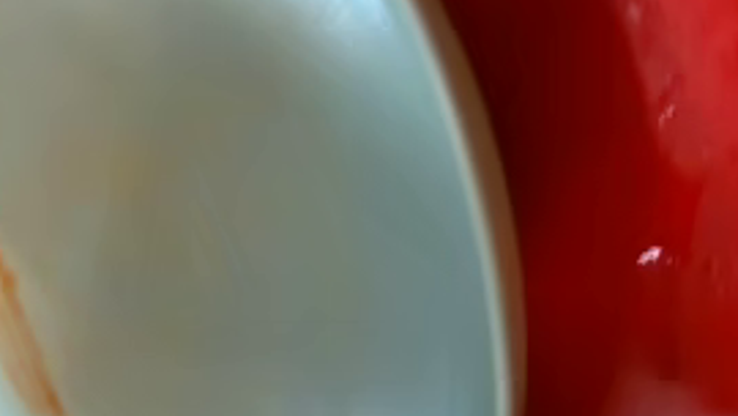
Prompt: How far into the scene is pixel (x=241, y=132), counting from the camera in mm?
Response: 138 mm

Prompt: How far into the scene is pixel (x=244, y=17), counting from the camera in mm?
Response: 132 mm

Prompt: How far into the scene is pixel (x=252, y=291), counting from the camera in mm?
Response: 144 mm

Prompt: How far into the scene is pixel (x=304, y=47), counting from the camera in mm?
Response: 127 mm

Prompt: How far into the scene is pixel (x=228, y=294), counting from the camera in mm?
Response: 148 mm

Prompt: How far into the scene is pixel (x=523, y=250), counting from the camera in mm?
Response: 119 mm

